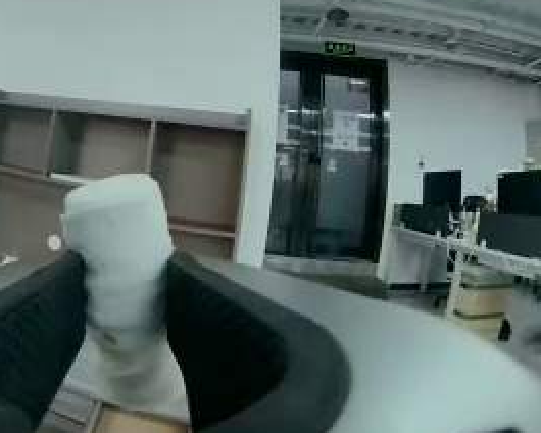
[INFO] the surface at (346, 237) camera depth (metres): 4.233
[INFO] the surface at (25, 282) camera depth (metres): 0.072
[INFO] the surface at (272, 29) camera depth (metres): 0.914
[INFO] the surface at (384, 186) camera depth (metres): 4.111
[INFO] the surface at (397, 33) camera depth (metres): 3.521
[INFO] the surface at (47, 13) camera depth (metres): 0.732
